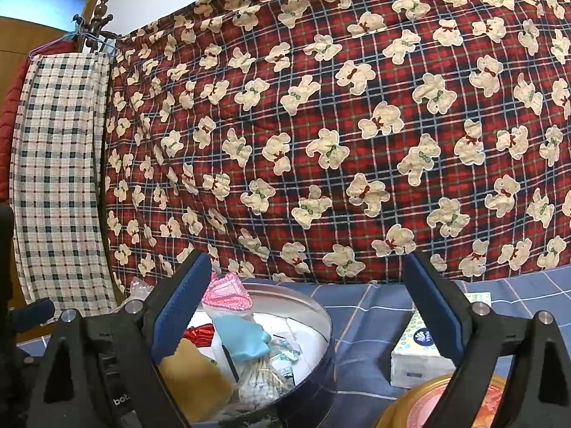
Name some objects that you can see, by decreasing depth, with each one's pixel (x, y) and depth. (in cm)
- pink packet: [226, 294]; 25.8 cm
- white tissue pack: [416, 359]; 17.4 cm

